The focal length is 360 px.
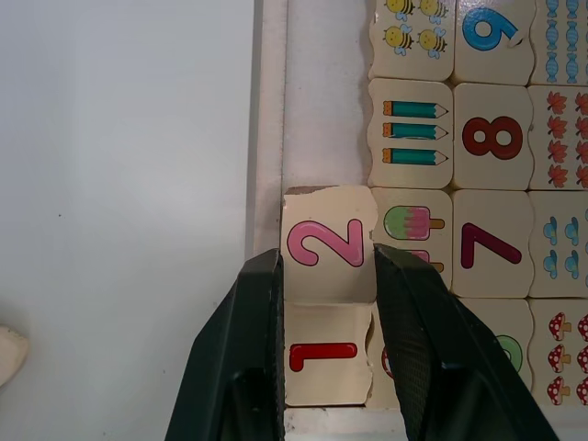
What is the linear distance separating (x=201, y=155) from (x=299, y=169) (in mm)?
32

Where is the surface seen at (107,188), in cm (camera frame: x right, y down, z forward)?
(-5.9, -1.0, 11.4)

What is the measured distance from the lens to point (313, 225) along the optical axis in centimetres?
9.9

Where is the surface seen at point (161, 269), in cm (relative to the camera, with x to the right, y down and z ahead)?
(-4.2, 1.6, 11.5)

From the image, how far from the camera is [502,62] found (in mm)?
121

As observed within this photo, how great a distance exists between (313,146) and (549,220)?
0.083 metres

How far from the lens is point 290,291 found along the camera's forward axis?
95 mm

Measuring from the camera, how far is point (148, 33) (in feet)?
0.383

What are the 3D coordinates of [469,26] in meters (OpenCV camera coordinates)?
(0.059, -0.065, 0.120)

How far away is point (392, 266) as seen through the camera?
0.279ft

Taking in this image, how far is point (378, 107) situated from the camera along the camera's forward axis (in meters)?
0.117

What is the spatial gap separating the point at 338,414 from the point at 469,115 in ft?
0.349

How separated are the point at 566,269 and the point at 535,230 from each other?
18mm

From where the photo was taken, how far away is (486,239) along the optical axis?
0.118 meters

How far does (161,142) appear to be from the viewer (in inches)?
4.57

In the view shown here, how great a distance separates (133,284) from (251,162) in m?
0.054

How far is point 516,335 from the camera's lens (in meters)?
0.119

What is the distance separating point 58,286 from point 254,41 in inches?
3.95
